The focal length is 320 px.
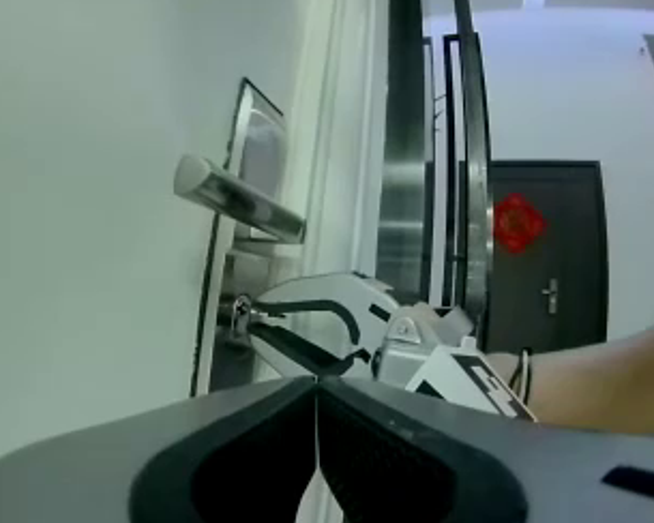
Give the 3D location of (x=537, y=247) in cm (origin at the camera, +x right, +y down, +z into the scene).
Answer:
(201.4, -9.7, 283.2)

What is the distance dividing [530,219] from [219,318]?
3.35 metres

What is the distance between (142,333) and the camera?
0.634 feet

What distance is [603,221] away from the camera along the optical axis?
2681 mm

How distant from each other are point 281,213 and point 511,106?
12.247ft

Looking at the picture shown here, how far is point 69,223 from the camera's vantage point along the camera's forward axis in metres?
0.14

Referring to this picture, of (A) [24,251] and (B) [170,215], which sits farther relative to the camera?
(B) [170,215]

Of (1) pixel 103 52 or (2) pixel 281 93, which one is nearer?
(1) pixel 103 52

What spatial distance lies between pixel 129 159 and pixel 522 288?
10.943 feet

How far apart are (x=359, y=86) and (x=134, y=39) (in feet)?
1.02

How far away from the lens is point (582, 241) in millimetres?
2729

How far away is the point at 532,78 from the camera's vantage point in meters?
2.90

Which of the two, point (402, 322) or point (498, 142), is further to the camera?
point (498, 142)

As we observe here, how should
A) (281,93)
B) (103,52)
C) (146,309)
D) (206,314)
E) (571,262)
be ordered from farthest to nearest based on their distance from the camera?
(571,262), (281,93), (206,314), (146,309), (103,52)

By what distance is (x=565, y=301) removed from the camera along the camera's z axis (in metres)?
2.74

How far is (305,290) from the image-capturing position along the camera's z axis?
234 mm

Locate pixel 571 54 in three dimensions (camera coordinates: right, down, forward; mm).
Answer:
(2846, -2264, 2772)

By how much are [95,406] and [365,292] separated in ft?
0.60

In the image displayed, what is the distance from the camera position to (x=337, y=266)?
36.8cm

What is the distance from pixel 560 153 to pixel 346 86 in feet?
11.39

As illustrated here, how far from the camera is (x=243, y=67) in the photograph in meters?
0.26

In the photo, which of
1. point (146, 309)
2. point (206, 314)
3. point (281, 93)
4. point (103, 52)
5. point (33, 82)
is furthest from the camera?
point (281, 93)

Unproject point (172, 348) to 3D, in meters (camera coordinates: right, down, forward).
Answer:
(-0.110, 0.065, 0.217)
